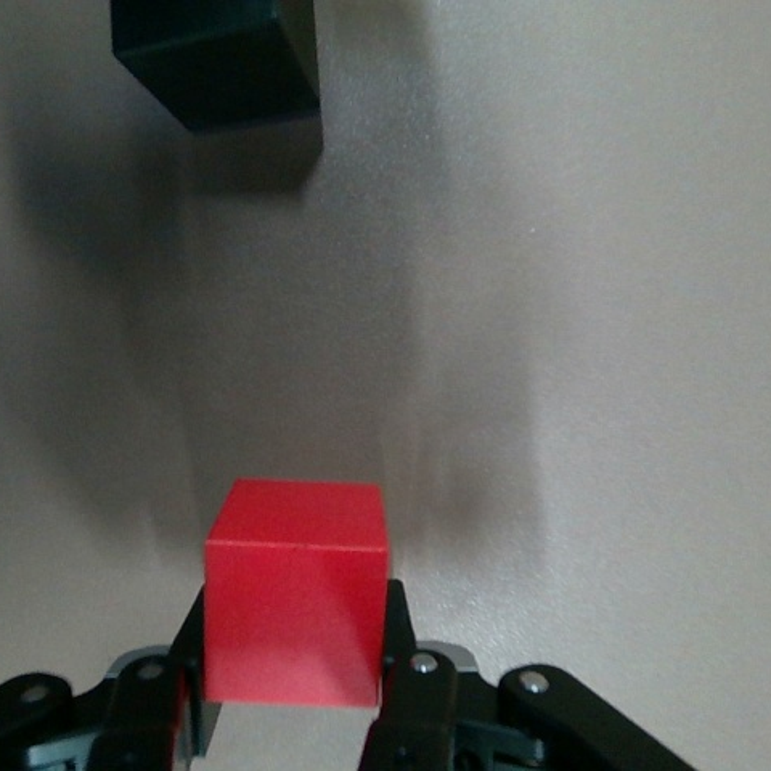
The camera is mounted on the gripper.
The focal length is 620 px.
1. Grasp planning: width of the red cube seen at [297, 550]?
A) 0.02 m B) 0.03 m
B) 0.03 m
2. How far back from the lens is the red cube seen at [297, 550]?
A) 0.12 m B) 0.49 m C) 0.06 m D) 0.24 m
A) 0.12 m
